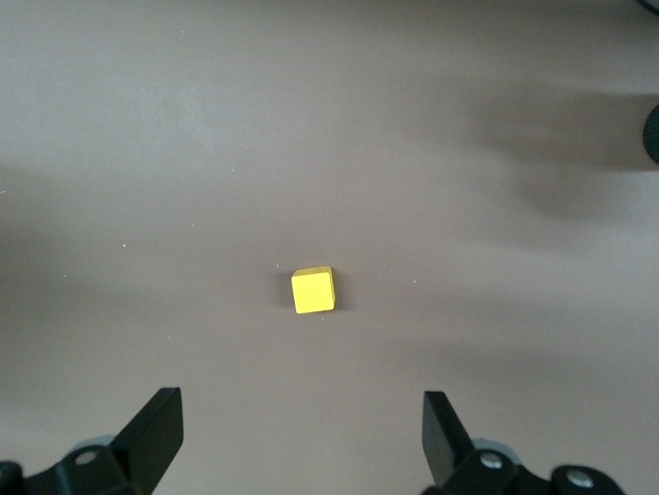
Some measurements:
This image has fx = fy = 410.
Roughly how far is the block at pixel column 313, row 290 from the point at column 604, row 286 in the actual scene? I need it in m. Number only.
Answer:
0.395
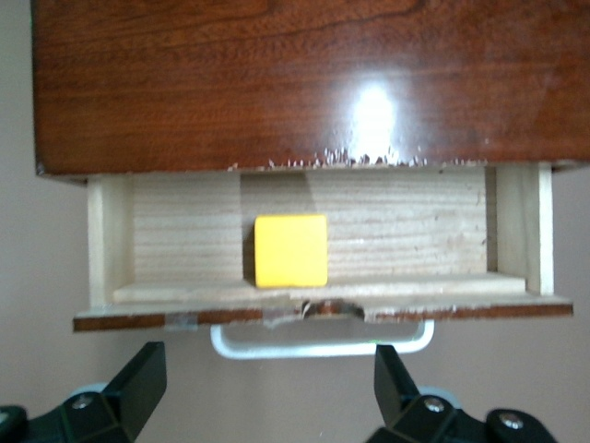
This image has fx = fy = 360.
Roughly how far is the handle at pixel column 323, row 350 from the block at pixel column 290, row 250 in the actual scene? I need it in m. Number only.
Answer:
0.099
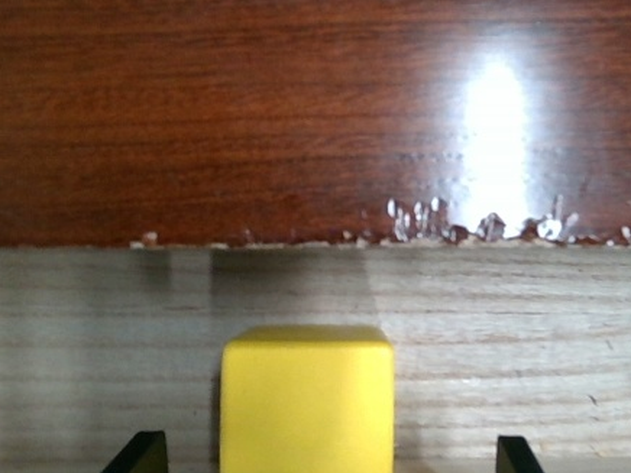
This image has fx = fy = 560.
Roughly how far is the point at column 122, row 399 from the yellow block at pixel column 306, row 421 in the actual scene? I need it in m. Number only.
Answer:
0.082
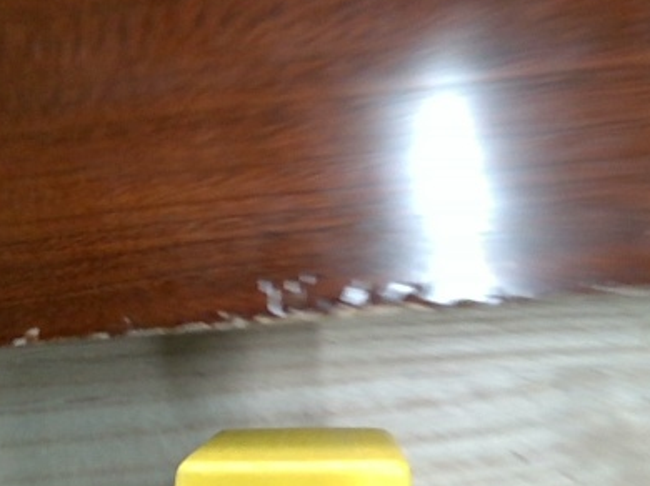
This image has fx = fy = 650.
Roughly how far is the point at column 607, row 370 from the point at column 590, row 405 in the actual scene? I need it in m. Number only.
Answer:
0.015
